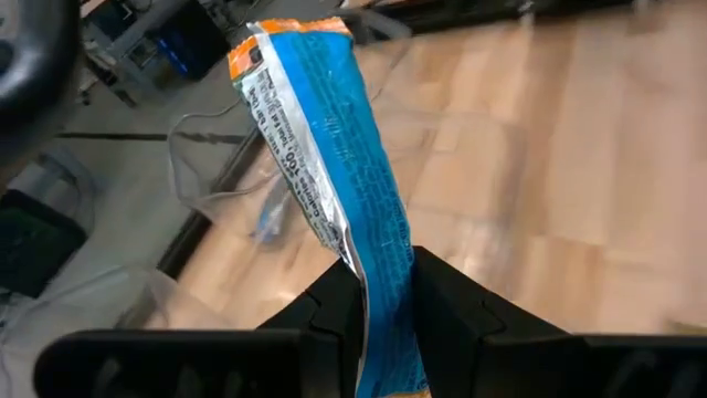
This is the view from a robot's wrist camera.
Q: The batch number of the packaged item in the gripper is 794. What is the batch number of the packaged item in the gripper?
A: Batch number 794
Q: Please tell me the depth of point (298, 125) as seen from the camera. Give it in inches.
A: approximately 3.2 in
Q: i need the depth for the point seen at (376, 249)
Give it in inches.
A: approximately 3.4 in
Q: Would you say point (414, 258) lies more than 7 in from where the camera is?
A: no
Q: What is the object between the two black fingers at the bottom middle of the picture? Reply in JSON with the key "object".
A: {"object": "packaged snack bar"}
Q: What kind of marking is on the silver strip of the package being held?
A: Small black printed text
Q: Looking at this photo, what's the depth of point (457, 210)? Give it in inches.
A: approximately 12.3 in
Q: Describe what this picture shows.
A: A black gripper holds a blue, silver and orange snack bar package above a light wooden surface, with cables and dark equipment in the background.
